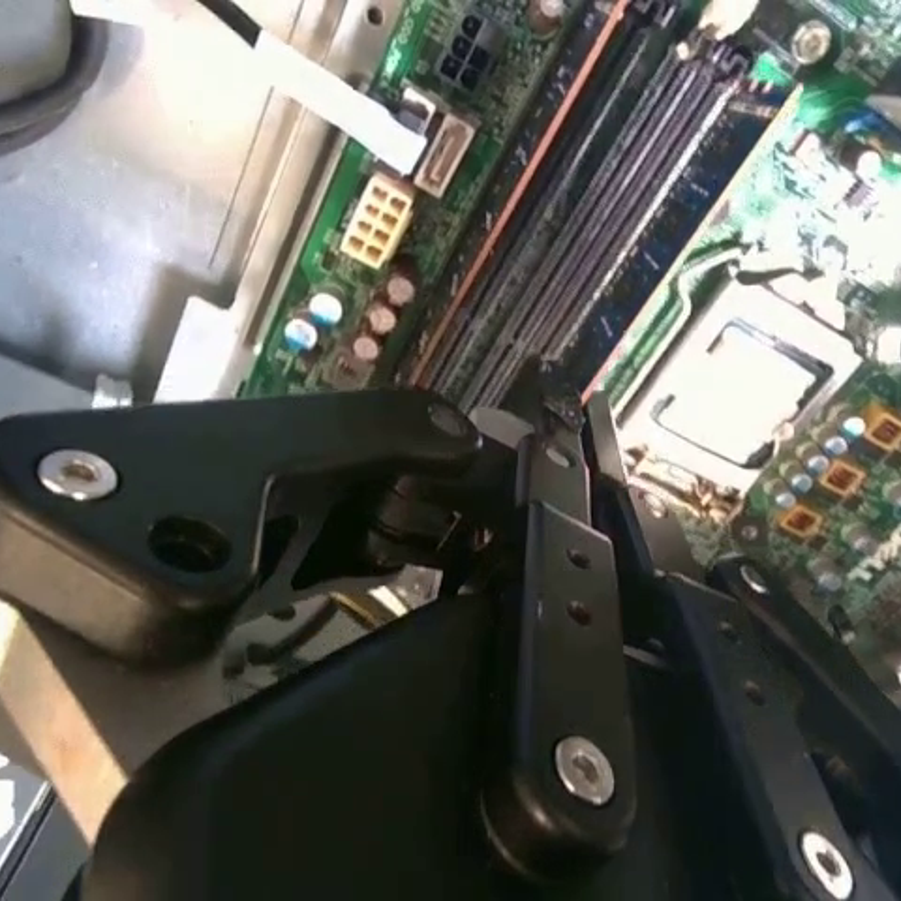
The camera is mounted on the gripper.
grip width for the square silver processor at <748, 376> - 0.055 m
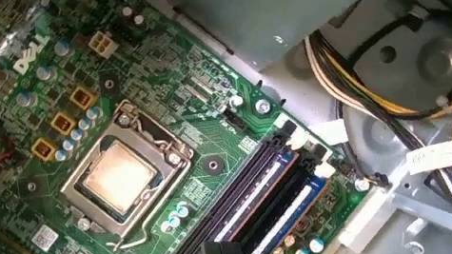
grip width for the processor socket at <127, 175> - 0.051 m
